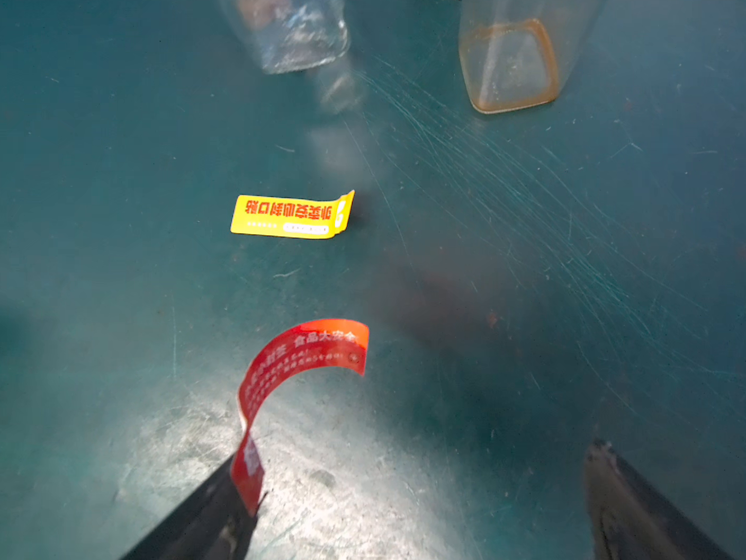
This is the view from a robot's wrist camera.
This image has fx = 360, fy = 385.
Teleop check — nudging the hand 5 centimetres forward, would it still be short of the yellow label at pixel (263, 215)? Reply YES or NO.
Answer:
YES
Please report the left/right offset of the yellow label from the gripper. (in centimeters) Tell me briefly.
Answer:
Should be 8.7 centimetres to the left.
